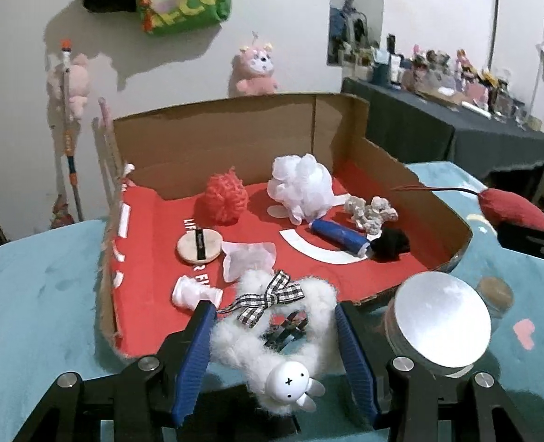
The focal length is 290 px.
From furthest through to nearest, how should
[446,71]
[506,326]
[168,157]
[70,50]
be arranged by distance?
[446,71], [70,50], [168,157], [506,326]

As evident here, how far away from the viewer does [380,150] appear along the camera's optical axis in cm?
37.5

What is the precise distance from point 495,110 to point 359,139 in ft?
3.809

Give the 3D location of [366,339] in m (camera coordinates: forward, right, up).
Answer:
(0.085, 0.031, -0.039)

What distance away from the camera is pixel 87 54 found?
78.0 centimetres

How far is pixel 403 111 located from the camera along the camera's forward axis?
89.0 cm

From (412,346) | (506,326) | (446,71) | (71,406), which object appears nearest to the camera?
(71,406)

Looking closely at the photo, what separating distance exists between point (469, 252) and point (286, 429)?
0.339 meters

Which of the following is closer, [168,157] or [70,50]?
[168,157]

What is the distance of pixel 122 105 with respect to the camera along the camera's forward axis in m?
0.958

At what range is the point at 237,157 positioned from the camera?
39.9cm

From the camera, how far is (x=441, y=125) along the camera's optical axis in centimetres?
73.6

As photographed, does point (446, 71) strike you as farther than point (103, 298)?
Yes

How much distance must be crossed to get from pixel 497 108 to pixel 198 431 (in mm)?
1539

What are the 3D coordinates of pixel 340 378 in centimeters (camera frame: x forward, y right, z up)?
(20.5, 5.6, -12.8)

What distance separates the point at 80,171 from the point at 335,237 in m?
1.169

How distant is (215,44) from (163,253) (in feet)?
3.182

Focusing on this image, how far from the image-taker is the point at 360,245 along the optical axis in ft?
1.012

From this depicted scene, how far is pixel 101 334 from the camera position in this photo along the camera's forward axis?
0.742ft

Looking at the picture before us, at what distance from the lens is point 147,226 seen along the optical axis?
0.316m

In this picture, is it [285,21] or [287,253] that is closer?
[287,253]

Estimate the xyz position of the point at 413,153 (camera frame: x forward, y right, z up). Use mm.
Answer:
(889, 486, 237)

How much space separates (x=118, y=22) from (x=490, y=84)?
189.9 cm
